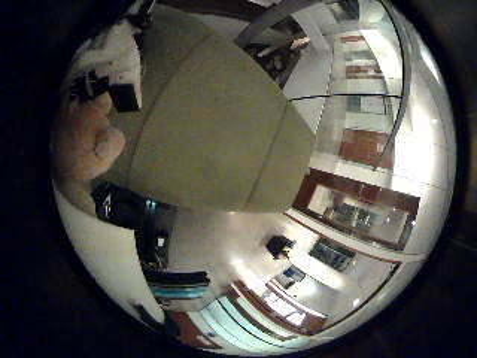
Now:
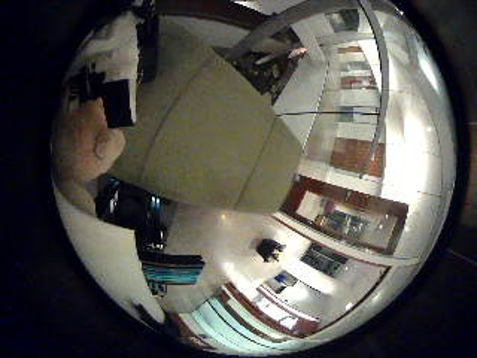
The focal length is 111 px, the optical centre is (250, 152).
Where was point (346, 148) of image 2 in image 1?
[355, 139]
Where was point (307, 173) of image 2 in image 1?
[317, 166]
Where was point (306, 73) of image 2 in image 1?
[310, 63]
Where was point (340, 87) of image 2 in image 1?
[345, 77]
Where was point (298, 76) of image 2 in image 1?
[302, 67]
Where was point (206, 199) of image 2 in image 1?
[210, 200]
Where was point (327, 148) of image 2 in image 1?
[335, 139]
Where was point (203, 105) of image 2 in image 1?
[202, 86]
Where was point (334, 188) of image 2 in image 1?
[344, 181]
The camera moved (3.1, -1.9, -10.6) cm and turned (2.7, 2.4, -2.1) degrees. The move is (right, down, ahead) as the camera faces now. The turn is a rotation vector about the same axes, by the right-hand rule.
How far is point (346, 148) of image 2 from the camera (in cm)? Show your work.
Same point in image 1: (355, 139)
Lens distortion: too large to triangulate
Depth: about 170.8 cm
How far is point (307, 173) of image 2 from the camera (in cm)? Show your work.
Same point in image 1: (317, 166)
Lens distortion: too large to triangulate
Depth: about 195.0 cm
